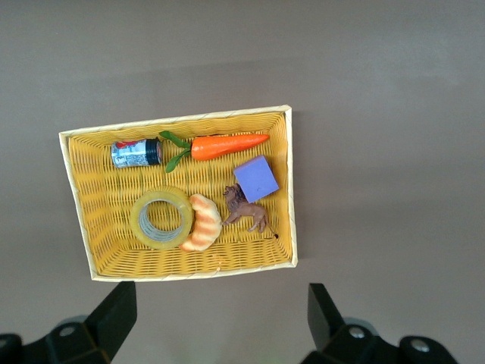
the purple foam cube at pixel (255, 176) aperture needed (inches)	2
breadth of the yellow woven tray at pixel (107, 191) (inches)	15
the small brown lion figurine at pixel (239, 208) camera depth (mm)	546
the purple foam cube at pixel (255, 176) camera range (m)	0.51
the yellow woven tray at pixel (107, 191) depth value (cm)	57
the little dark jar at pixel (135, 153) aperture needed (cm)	4
